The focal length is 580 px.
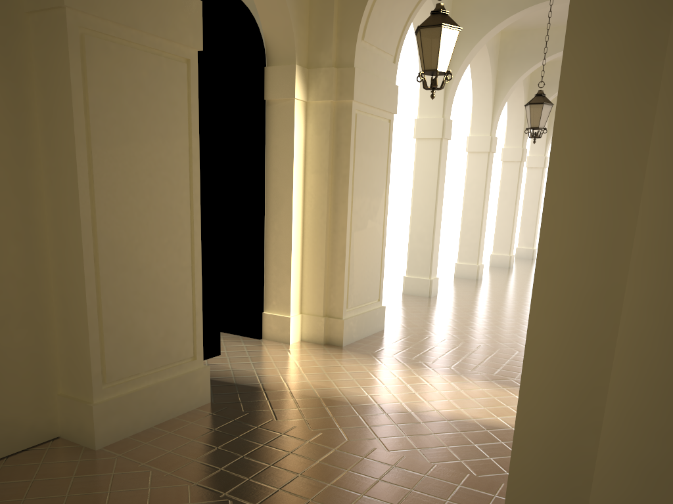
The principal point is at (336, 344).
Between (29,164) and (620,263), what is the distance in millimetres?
4461

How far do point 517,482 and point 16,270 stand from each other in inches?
165

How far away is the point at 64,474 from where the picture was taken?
470 cm

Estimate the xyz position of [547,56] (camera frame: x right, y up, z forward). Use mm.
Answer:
(5434, 7407, 14803)

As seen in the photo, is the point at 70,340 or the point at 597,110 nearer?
the point at 597,110

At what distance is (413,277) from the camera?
1374 cm

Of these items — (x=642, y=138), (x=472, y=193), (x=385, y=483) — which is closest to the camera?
(x=642, y=138)

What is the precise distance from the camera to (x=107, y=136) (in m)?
4.78

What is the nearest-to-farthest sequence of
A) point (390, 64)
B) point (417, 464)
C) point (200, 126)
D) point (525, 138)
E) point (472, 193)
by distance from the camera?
1. point (417, 464)
2. point (200, 126)
3. point (390, 64)
4. point (472, 193)
5. point (525, 138)

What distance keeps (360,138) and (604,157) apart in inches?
243

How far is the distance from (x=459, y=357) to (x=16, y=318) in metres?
5.89

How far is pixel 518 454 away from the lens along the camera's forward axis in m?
3.24

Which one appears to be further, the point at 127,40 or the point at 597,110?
the point at 127,40

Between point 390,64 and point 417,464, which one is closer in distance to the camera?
point 417,464

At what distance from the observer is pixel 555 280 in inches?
116

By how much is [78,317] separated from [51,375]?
0.66 meters

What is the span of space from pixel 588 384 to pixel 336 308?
6110 millimetres

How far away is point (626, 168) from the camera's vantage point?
2696 mm

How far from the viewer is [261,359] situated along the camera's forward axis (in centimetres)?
809

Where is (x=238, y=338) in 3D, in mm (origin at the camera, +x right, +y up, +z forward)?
(-1549, 75, 9135)

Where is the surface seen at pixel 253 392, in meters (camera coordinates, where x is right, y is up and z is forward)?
(-0.98, -0.57, 6.78)

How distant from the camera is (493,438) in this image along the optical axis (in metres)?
5.75

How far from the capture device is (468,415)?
635 centimetres
